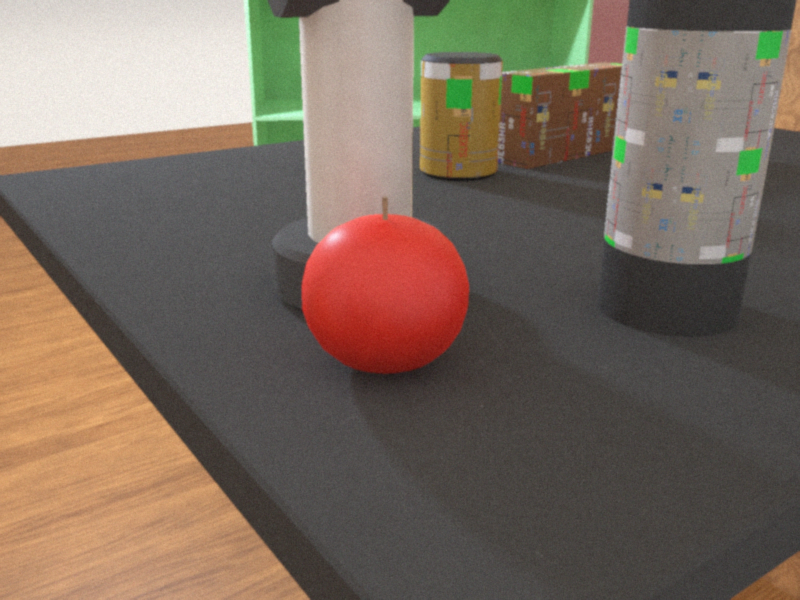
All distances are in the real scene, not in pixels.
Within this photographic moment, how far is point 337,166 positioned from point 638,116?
15.4 centimetres

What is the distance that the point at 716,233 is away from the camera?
38.4 centimetres

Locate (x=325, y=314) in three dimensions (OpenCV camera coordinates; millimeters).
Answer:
(-32, 6, 336)

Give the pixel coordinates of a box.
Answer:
(557,113)

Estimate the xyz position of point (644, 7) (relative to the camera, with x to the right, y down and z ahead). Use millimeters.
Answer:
(115, -138, 368)

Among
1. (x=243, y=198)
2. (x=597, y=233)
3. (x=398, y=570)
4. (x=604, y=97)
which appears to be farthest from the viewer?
(x=604, y=97)

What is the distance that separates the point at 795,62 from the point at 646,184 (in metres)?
0.783

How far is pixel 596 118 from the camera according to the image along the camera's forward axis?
82.3 centimetres

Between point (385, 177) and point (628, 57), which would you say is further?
point (385, 177)

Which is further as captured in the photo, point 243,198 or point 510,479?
point 243,198

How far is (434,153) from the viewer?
2.362 ft

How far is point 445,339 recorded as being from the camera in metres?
0.346

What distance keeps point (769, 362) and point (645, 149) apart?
0.392 ft

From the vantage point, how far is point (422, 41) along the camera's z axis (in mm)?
2145

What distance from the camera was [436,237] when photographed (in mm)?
346

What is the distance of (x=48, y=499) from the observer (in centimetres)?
141.0

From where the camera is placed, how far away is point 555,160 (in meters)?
0.797

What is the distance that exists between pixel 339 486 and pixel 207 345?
14.1cm
